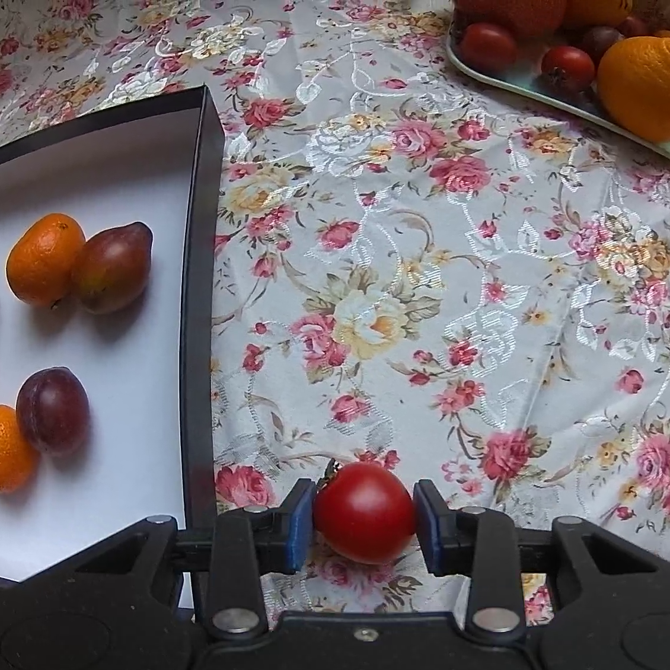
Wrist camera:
Q1. When the floral cloth near (463,287) is moved to the red tomato near (364,514), is the motion up or down in the image?
A1. Down

Q2. Is the red tomato near (364,514) too wide for the jaws at an opening of 0.02 meters? Return a boolean.
A2. True

Q3. Camera stays still; the floral cloth near (463,287) moves. Right or left to be horizontally centred?
A3. Left

